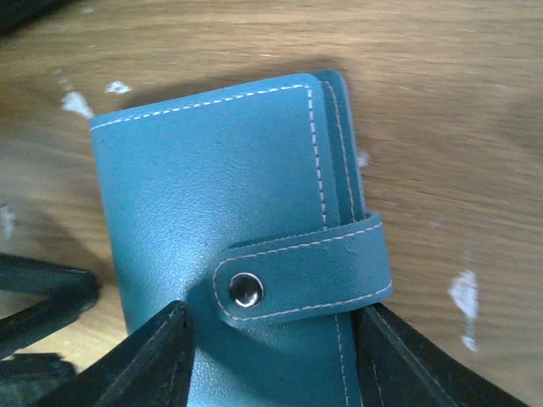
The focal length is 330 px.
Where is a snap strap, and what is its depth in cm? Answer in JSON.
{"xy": [333, 270], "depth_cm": 8.2}
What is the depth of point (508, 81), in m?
0.084
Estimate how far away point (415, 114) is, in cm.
9.0
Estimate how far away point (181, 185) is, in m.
0.092
